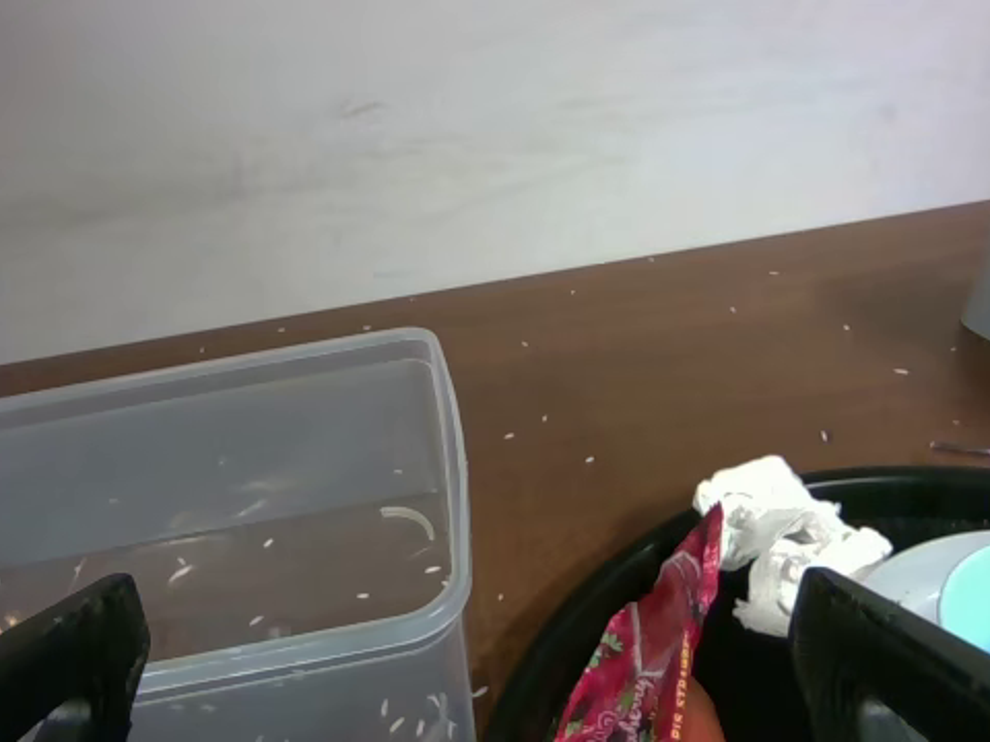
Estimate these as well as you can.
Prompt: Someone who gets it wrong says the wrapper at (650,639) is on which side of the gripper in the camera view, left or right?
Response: Left.

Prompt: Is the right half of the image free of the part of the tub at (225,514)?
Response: Yes.

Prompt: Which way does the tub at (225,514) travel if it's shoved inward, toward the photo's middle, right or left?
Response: Right.

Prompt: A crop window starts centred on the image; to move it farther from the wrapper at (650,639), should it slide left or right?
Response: Left.

